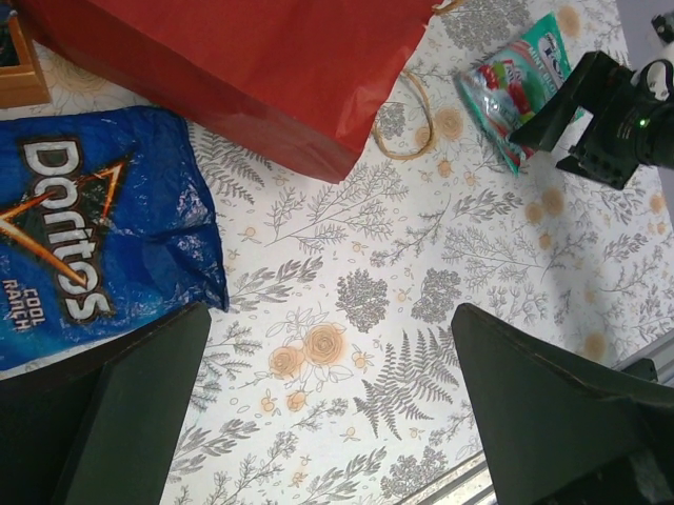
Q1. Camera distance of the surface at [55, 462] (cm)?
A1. Looks like 6.9 cm.

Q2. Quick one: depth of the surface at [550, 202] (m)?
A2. 0.529 m or so.

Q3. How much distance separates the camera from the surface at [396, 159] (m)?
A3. Depth: 0.439 m.

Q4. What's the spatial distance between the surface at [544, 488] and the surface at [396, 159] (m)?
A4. About 0.386 m, straight-line.

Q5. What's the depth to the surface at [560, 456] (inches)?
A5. That's 3.1 in.

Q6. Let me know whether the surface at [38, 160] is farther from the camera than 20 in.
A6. no

